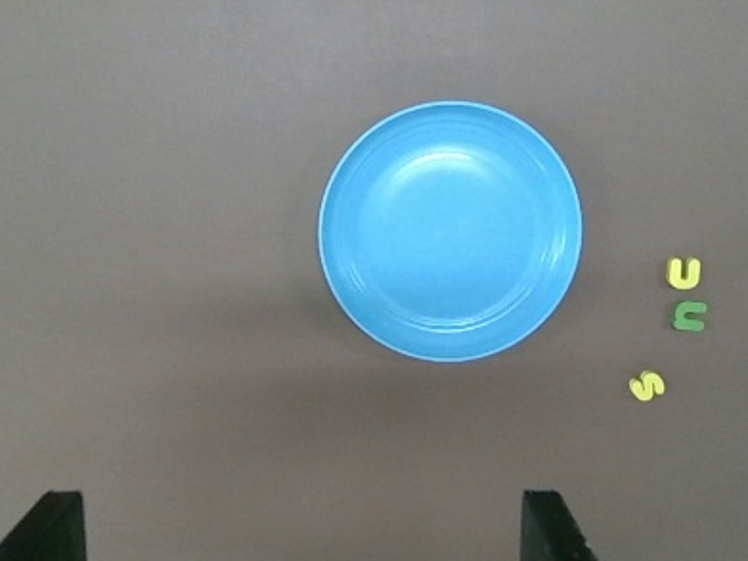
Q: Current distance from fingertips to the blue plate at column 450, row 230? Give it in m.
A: 0.425
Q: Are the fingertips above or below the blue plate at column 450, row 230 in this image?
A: below
